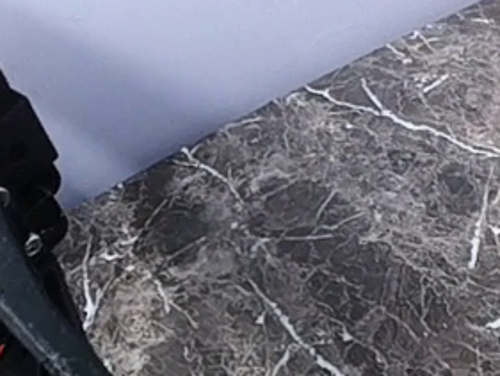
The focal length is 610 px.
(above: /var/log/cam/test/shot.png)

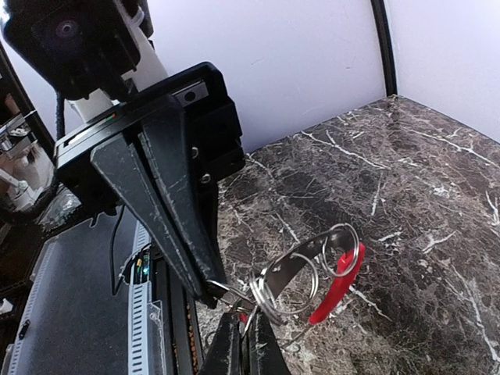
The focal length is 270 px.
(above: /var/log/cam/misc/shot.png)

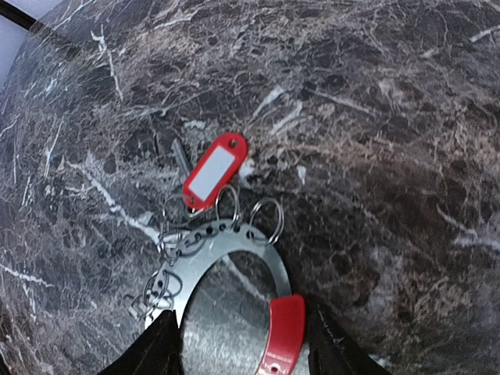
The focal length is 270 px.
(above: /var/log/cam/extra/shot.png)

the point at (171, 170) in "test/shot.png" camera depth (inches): 26.3
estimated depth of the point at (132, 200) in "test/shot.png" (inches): 25.4
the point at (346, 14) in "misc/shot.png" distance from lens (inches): 24.0
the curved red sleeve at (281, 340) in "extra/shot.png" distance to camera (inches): 4.5
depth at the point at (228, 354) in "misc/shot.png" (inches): 2.6
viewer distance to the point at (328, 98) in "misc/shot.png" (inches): 28.8
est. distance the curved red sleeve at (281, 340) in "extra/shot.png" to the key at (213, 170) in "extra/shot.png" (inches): 3.8
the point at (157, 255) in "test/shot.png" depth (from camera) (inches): 21.7
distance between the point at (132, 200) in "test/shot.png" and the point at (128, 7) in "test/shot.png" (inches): 8.5
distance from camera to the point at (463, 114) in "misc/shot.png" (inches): 19.7
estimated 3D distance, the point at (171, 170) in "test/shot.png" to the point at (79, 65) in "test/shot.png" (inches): 6.3
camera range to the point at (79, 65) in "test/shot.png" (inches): 26.2
